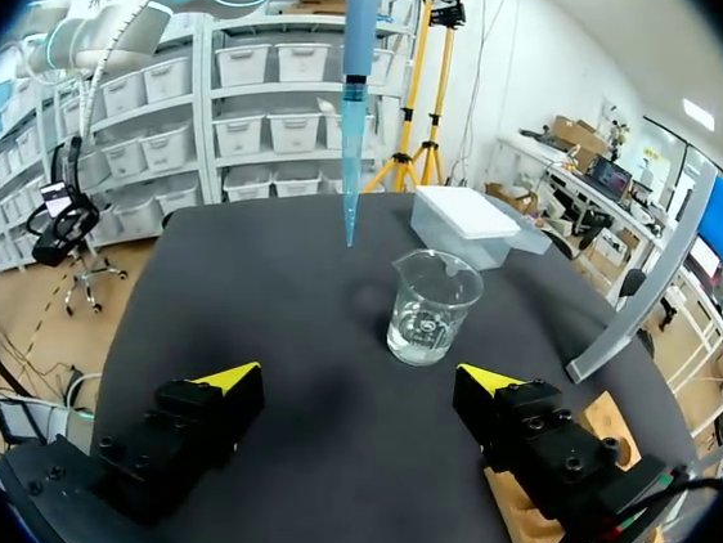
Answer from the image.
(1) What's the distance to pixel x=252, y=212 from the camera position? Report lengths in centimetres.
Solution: 40.4 centimetres
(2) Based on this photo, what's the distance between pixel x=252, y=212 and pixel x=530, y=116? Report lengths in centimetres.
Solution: 297.8 centimetres
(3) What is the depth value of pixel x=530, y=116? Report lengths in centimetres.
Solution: 208.1 centimetres
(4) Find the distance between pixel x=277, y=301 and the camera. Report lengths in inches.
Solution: 10.5 inches
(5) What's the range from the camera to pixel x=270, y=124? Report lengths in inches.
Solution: 53.9 inches
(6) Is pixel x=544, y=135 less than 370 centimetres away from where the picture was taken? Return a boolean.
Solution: true
